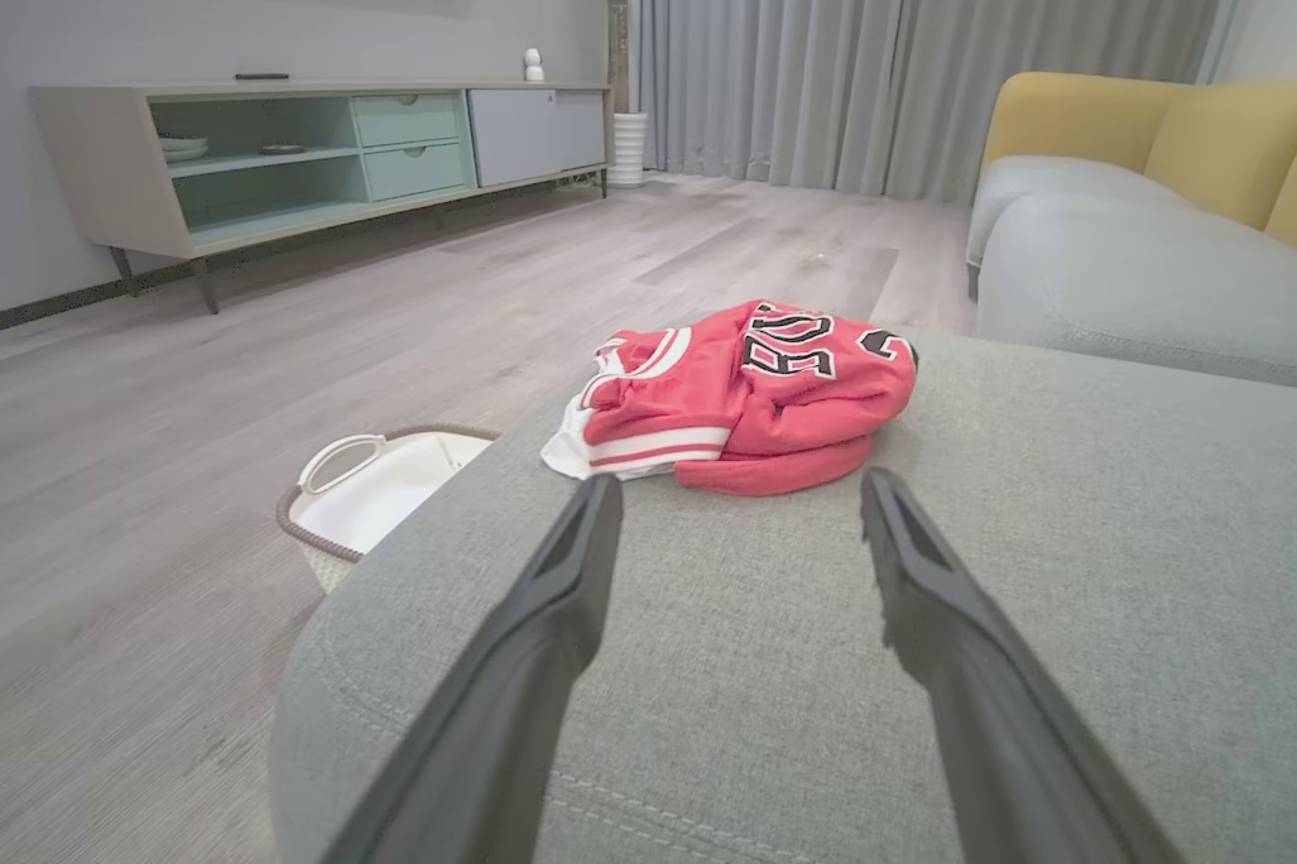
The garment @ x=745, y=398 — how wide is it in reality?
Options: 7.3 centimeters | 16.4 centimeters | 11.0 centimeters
16.4 centimeters
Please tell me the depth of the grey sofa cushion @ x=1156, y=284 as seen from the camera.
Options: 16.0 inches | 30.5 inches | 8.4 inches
30.5 inches
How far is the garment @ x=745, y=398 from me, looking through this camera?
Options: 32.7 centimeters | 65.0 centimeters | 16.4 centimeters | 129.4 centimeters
32.7 centimeters
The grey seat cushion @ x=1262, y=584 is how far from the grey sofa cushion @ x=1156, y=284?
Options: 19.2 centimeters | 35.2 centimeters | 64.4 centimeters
64.4 centimeters
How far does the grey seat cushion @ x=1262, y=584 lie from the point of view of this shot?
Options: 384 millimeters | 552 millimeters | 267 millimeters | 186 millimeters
267 millimeters
